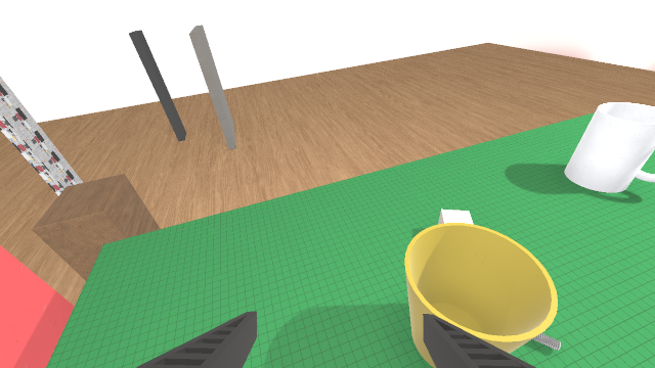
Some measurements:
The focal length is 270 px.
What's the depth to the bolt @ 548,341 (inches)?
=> I'd estimate 8.5 inches.
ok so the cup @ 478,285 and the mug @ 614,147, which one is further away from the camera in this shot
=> The mug, I'd say.
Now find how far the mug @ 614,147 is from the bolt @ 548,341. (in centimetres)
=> About 26.8 centimetres, straight-line.
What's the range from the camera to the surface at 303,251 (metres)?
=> The camera is 0.322 metres from the surface at 303,251.
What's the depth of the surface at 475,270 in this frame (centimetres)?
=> Approximately 22.3 centimetres.
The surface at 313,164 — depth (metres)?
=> Around 2.198 metres.
